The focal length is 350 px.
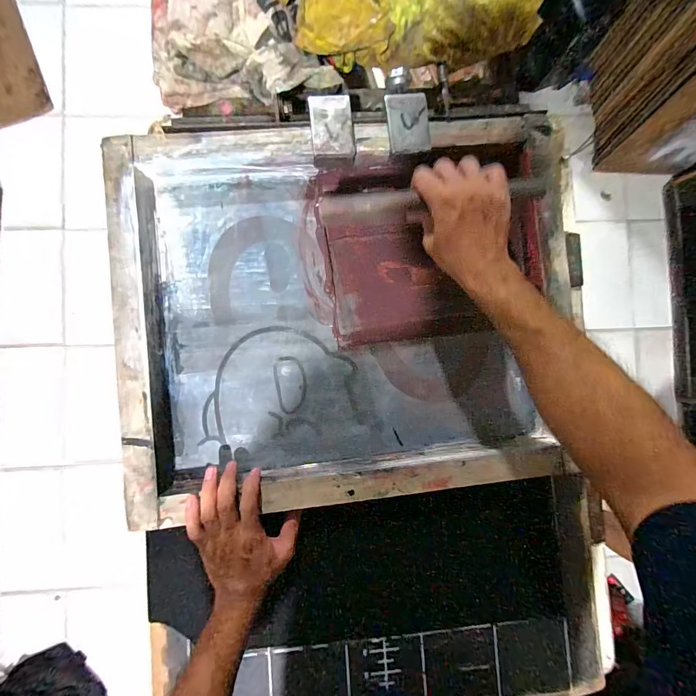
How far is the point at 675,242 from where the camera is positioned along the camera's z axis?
52.08 inches

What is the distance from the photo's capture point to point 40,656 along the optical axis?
3.814 ft

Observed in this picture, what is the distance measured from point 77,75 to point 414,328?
1582 millimetres

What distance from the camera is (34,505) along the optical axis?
122.4cm

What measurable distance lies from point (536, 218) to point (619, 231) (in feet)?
3.652

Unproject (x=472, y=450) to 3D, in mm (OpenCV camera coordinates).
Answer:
(165, 135, 464)

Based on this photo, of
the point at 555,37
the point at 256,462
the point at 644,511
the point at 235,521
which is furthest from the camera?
the point at 555,37

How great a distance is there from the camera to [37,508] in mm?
1231

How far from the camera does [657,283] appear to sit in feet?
4.142

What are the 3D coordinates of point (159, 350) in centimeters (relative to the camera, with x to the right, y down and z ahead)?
(-24.8, 0.2, 47.1)

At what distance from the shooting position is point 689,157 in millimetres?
1152

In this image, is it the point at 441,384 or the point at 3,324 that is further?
the point at 3,324

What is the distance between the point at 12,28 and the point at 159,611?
1.875 m

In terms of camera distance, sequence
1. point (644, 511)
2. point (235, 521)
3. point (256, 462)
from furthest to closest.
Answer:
1. point (256, 462)
2. point (235, 521)
3. point (644, 511)

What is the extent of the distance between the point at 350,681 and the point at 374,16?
856mm

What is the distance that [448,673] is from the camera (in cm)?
46.8

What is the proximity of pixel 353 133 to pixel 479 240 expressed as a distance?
0.756 ft

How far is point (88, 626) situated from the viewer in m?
1.204

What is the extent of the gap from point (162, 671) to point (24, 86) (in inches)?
70.04

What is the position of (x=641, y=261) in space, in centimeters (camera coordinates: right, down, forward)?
(105.1, -31.2, 122.2)

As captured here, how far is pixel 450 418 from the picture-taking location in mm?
484

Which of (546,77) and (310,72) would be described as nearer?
(310,72)

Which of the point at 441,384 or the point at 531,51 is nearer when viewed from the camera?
the point at 441,384
